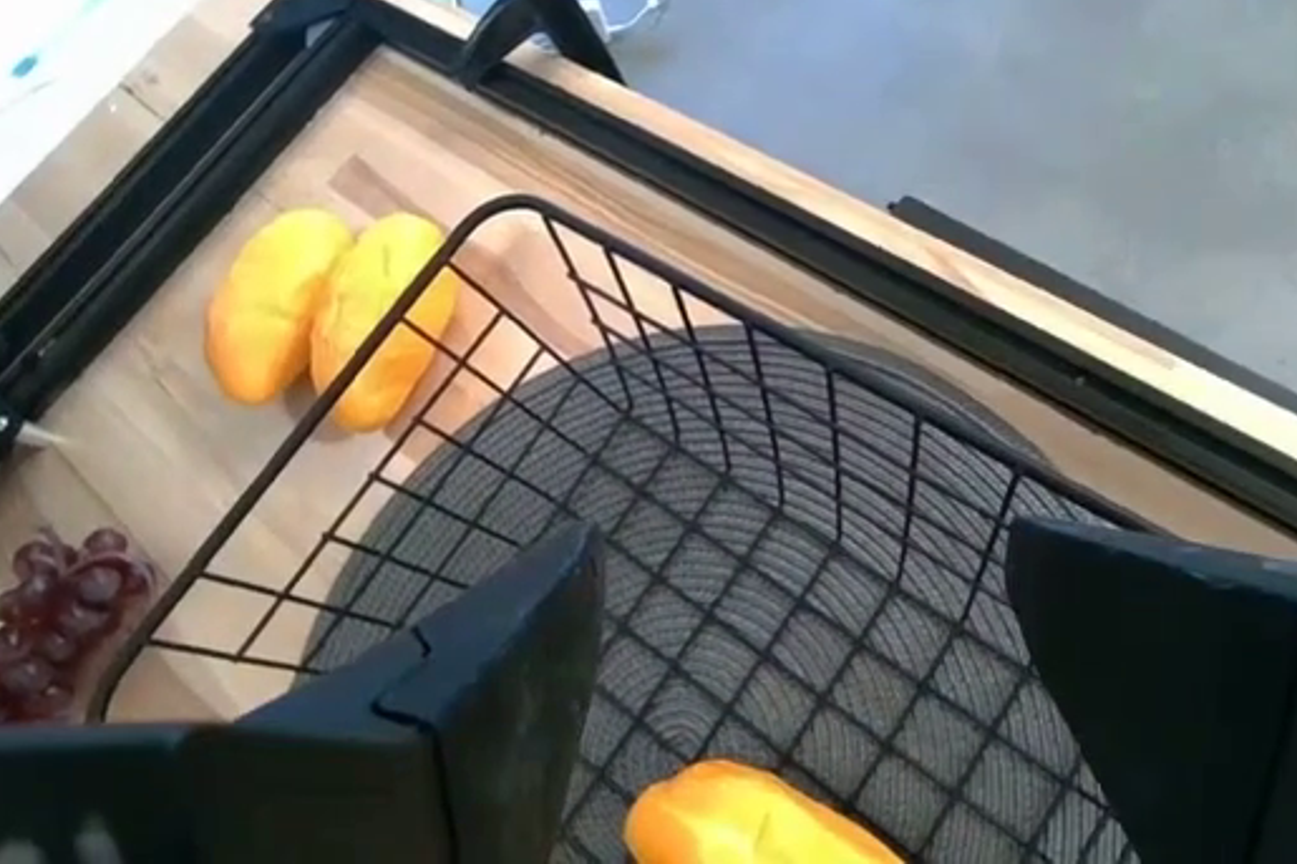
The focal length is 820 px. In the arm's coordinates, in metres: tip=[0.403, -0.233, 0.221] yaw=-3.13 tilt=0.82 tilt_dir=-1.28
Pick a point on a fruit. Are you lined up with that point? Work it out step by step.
Fruit: at (268, 298)
Spot straight below the gripper: (927, 698)
Error right in the image ≈ -0.313 m
Error up in the image ≈ 0.197 m
Image right, in the arm's axes = (cos(yaw), sin(yaw)) = (cos(-3.13), sin(-3.13)) = (-1.000, -0.012)
Image up, in the arm's axes = (-sin(yaw), cos(yaw)) = (0.012, -1.000)
Move = error right · image right + error up · image up = -0.313 · (-1.000, -0.012) + 0.197 · (0.012, -1.000) = (0.315, -0.193) m
Goal = tip + move = (0.403, -0.233) + (0.315, -0.193) = (0.718, -0.426) m
Distance to move = √(0.315² + (-0.193)²) = 0.369 m
Lined up (within 0.02 m)? 0.369 ≥ 0.02, so no
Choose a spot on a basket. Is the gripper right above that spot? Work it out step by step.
Basket: at (799, 484)
Spot straight below the gripper: (927, 698)
Error right in the image ≈ -0.046 m
Error up in the image ≈ 0.088 m
Image right, in the arm's axes = (cos(yaw), sin(yaw)) = (cos(-3.13), sin(-3.13)) = (-1.000, -0.012)
Image up, in the arm's axes = (-sin(yaw), cos(yaw)) = (0.012, -1.000)
Move = error right · image right + error up · image up = -0.046 · (-1.000, -0.012) + 0.088 · (0.012, -1.000) = (0.047, -0.087) m
Goal = tip + move = (0.403, -0.233) + (0.047, -0.087) = (0.450, -0.320) m
Distance to move = √(0.047² + (-0.087)²) = 0.099 m
Lined up (within 0.02 m)? 0.099 ≥ 0.02, so no
